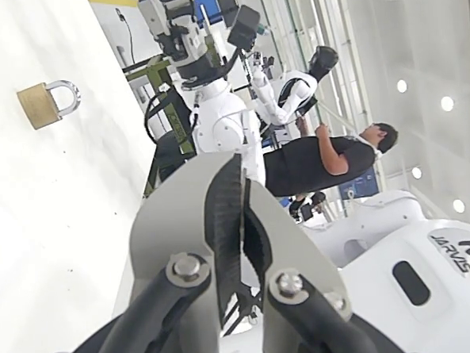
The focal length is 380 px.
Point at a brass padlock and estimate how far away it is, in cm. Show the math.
Position in the image: (41, 110)
Endpoints: (44, 83), (58, 119)
Size in pixels = sqrt((58 - 44)^2 + (119 - 83)^2) = 39 px
Real size ≈ 4.2 cm
Distance = focal length * real size / size in pixels = 380 * 4.2 / 39 = 40.9 cm
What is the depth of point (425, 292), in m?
0.393
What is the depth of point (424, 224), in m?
0.499
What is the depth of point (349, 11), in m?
5.422
